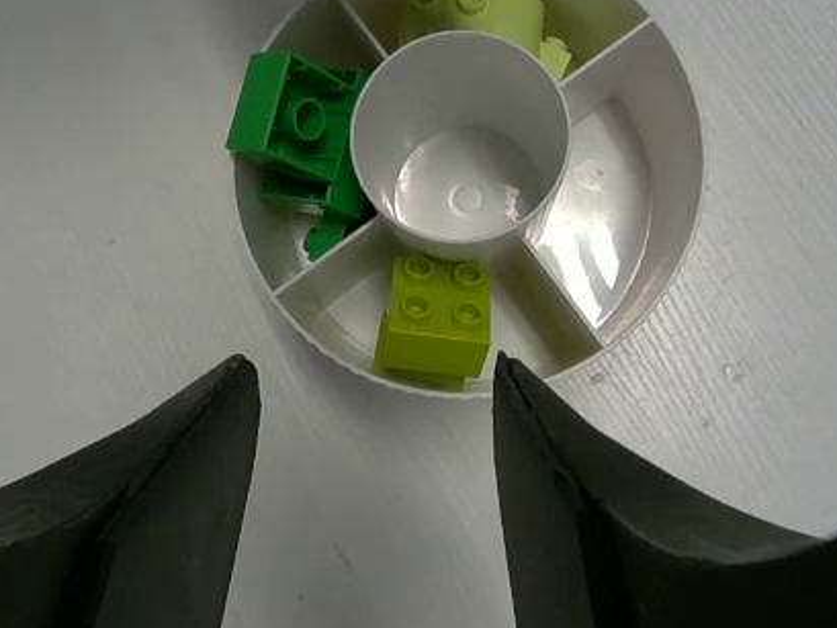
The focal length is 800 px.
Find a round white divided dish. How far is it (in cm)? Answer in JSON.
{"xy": [592, 256], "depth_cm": 31.8}
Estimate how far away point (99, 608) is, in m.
0.07
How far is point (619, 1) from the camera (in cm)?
25.3
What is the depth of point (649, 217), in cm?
30.6
